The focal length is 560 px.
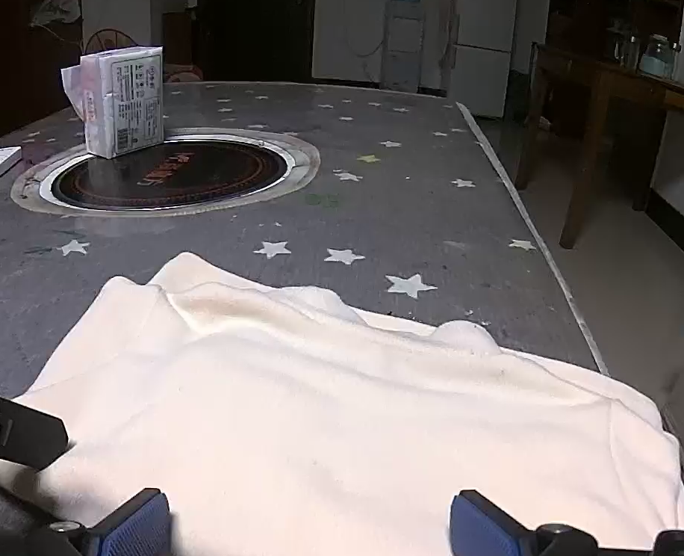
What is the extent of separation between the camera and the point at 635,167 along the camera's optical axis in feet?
9.542

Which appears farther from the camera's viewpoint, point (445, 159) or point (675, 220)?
point (675, 220)

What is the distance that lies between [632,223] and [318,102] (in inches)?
92.25

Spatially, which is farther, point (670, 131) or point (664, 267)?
point (670, 131)

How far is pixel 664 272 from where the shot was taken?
84.37 inches

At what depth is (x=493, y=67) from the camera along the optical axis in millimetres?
4280

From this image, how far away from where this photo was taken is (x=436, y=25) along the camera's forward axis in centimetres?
445.7

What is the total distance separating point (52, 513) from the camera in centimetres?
16.1

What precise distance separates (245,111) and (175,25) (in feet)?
12.833

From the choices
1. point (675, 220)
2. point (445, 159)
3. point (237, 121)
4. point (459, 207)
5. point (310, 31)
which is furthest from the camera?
point (310, 31)

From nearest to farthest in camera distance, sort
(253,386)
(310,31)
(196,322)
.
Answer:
1. (253,386)
2. (196,322)
3. (310,31)

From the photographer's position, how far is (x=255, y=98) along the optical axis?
89.3 cm

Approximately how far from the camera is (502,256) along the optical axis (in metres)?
0.395

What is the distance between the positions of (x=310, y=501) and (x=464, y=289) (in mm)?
211

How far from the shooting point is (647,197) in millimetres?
2798

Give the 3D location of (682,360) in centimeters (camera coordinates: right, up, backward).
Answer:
(111.3, -22.4, -155.1)

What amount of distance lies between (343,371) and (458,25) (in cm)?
455.0

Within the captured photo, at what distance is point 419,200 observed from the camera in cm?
48.3

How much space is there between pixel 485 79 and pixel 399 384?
460.4 cm

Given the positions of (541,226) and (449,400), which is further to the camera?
(541,226)

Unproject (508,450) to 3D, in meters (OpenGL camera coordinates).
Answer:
(0.063, -0.062, -0.192)

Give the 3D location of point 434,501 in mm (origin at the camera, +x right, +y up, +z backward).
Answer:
(31, -71, -167)

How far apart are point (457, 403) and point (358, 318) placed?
7.3 cm
